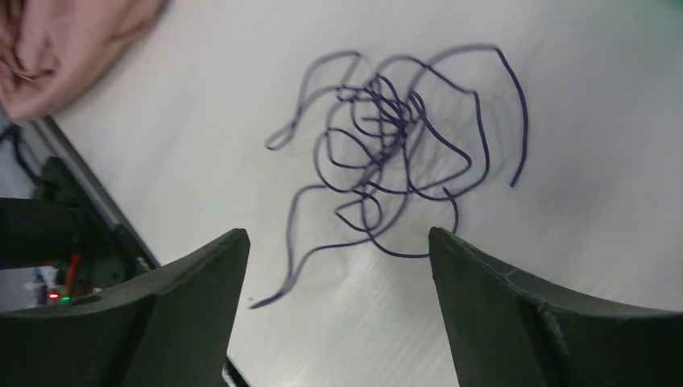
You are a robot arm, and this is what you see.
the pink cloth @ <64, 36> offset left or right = Left by 271 mm
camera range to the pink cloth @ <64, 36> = 342 mm
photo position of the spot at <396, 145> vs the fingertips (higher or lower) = Higher
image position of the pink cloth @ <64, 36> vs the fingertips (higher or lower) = Higher
